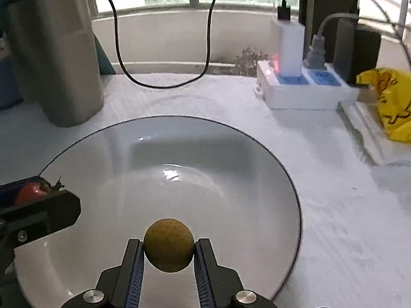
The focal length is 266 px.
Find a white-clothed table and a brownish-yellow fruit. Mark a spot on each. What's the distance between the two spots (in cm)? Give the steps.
White-clothed table: pixel (365, 240), depth ≈ 14.2 cm
Brownish-yellow fruit: pixel (169, 245), depth ≈ 11.4 cm
Difference across the image ≈ 13.6 cm
Depth difference = 14.2 - 11.4 = 2.8 cm
Total distance = √(difference across the image² + depth difference²) = √(13.6² + 2.8²) = 13.9 cm
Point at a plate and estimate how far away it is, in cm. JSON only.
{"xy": [275, 171], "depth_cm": 16.1}
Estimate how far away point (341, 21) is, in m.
0.203
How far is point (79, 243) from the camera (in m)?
0.168
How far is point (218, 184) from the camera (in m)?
0.187
